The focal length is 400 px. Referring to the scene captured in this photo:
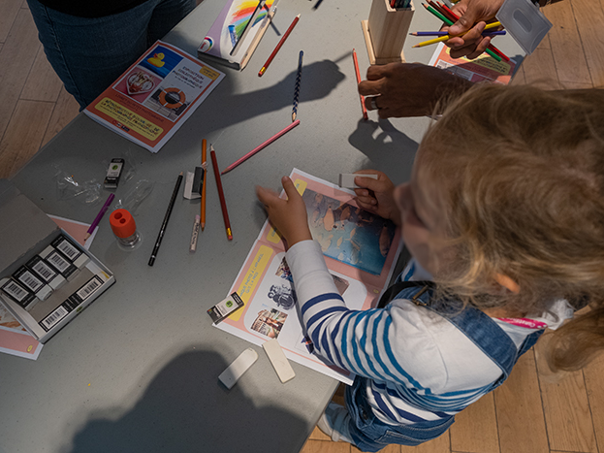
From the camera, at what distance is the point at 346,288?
803 mm

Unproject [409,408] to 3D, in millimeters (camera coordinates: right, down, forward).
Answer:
(212, 361, 793)

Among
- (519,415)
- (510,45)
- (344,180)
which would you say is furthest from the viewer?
(519,415)

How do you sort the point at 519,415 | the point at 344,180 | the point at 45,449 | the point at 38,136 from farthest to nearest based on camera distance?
the point at 38,136
the point at 519,415
the point at 344,180
the point at 45,449

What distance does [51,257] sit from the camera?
0.73 metres

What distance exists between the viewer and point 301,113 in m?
0.99

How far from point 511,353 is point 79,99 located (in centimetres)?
123

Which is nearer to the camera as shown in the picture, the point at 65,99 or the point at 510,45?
the point at 510,45

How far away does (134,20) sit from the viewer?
0.99 meters

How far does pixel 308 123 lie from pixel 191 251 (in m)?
0.43

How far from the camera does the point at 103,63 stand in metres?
1.03

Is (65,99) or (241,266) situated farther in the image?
(65,99)

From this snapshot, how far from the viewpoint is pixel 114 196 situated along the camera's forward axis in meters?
0.85

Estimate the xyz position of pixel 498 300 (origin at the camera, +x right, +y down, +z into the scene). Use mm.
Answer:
(287, 108, 589)

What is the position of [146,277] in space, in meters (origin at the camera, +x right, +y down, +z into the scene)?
(-0.31, 0.10, 0.78)

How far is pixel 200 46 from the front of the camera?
3.44 feet

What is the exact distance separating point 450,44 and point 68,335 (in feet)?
3.55

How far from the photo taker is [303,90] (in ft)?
3.36

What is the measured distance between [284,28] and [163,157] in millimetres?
524

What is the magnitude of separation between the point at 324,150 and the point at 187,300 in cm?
46

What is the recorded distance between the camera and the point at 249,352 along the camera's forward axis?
721mm

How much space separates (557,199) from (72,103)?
203 cm

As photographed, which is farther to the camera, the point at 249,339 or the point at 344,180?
the point at 344,180
